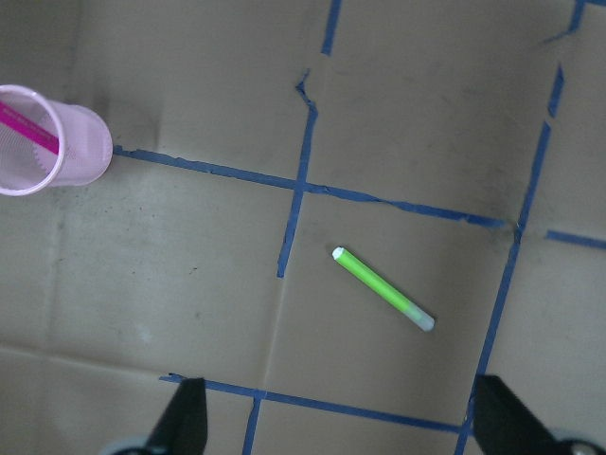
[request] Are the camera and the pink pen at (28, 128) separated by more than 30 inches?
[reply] No
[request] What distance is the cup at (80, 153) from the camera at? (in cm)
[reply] Roughly 39.3 centimeters.
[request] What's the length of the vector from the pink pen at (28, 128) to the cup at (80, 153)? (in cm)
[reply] They're about 4.8 centimeters apart.
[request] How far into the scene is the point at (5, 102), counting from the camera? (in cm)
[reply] 37.5 centimeters.
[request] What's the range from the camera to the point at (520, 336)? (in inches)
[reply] Its depth is about 18.9 inches.
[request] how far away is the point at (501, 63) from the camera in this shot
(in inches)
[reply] Around 17.3 inches.
